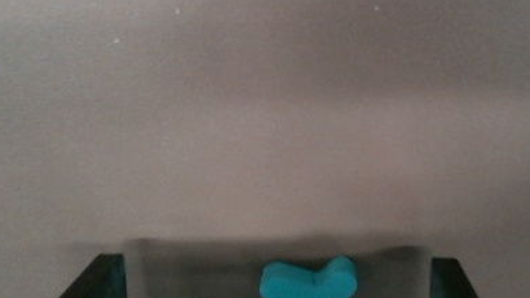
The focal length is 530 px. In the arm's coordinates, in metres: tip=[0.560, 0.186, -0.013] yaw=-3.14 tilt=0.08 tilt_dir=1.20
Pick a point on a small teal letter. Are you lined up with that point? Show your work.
Small teal letter: pixel (309, 286)
Going straight down, the gripper lands at: (282, 271)
Gap right in the image ≈ 0.009 m
Gap up in the image ≈ 0.005 m (measured in the arm's xy plane; from this camera angle, the point appears below the landing spot)
Image right, in the arm's axes = (cos(yaw), sin(yaw)) = (cos(-3.14), sin(-3.14)) = (-1.000, -0.002)
Image up, in the arm's axes = (-sin(yaw), cos(yaw)) = (0.002, -1.000)
Move = gap right × image right + gap up × image up = 0.009 × (-1.000, -0.002) + 0.005 × (0.002, -1.000) = (-0.009, -0.005) m
Goal = tip + move = (0.560, 0.186) + (-0.009, -0.005) = (0.551, 0.181) m
Distance to move = √((-0.009)² + (-0.005)²) = 0.010 m
Lined up (within 0.02 m)? 0.010 < 0.02, so yes
